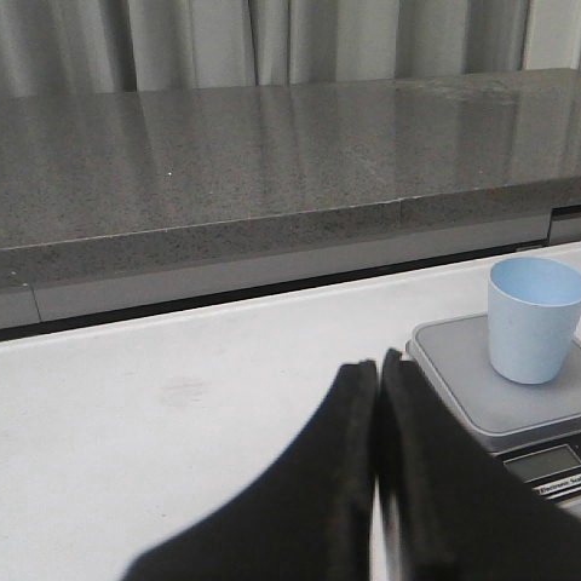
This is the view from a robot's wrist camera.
Prompt: Any idea how wide the cup is?
Response: 6.7 cm.

Prompt: real length of the cup?
Response: 10.1 cm.

